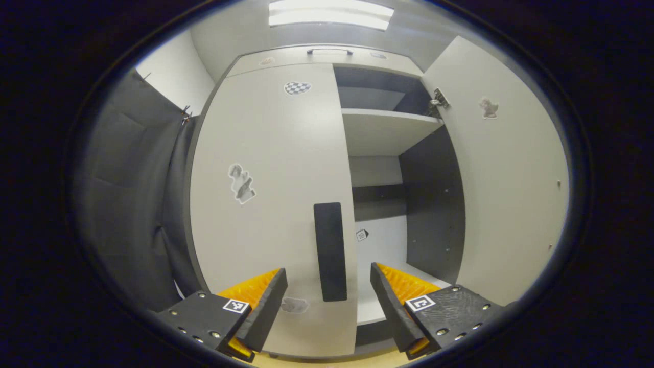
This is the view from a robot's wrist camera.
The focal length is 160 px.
How wide is the black vertical handle @ column 330, row 244, for grasping purposes? No need to be exact. 30 mm wide.
Distance of the black vertical handle @ column 330, row 244 from the lens? No need to be exact. About 169 mm from the camera.
